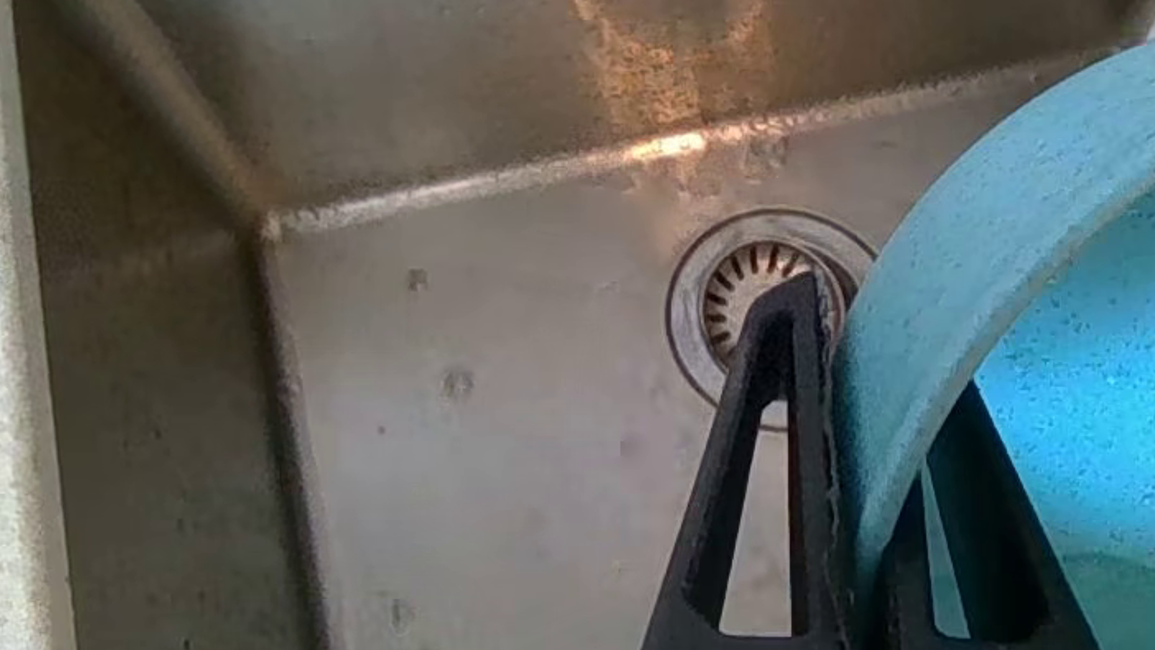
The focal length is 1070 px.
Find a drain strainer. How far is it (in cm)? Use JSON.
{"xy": [765, 247], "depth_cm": 49.8}
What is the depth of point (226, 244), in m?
0.43
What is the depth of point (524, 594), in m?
0.45
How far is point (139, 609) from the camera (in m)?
0.28
